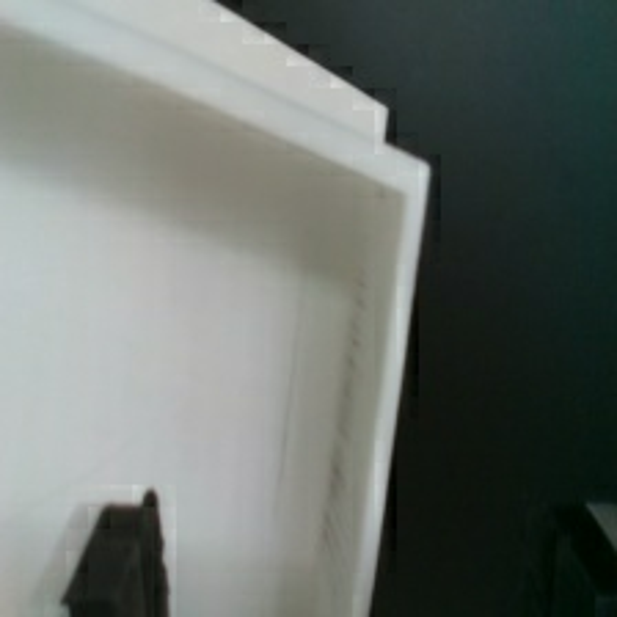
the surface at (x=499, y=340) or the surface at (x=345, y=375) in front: the surface at (x=345, y=375)
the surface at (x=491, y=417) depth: 24.1 cm
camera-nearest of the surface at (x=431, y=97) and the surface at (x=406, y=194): the surface at (x=406, y=194)
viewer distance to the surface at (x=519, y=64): 22.5 cm
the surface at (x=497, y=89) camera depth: 22.3 cm
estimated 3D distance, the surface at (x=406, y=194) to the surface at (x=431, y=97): 13.8 cm
